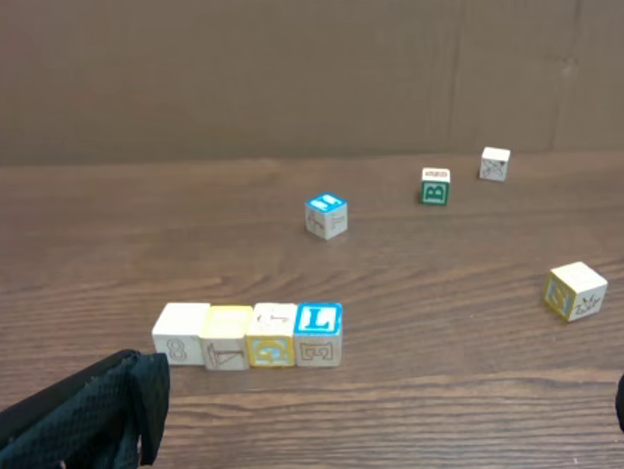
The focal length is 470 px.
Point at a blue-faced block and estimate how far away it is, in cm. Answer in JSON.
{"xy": [320, 328], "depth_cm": 29.7}
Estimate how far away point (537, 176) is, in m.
0.56
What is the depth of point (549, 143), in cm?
62.5
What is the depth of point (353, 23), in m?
0.53
